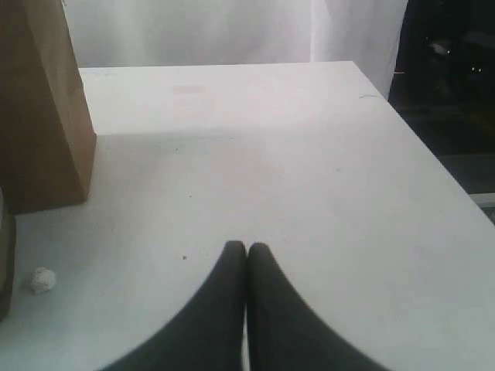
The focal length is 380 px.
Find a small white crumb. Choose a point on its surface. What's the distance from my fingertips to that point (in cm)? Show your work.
Where the fingertips would meet: pixel (244, 270), depth ≈ 12.0 cm
Small white crumb: pixel (42, 280), depth ≈ 30.9 cm
Ahead = object depth - fingertip depth = 30.9 - 12.0 = 18.9 cm
Right of the fingertips ≈ -16.3 cm
Down from the fingertips ≈ 5.8 cm
Distance = √(ahead² + right² + down²) = √(18.9² + (-16.3)² + 5.8²) = 25.6 cm
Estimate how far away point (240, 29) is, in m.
0.77
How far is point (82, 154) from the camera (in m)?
0.41
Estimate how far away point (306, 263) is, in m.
0.33
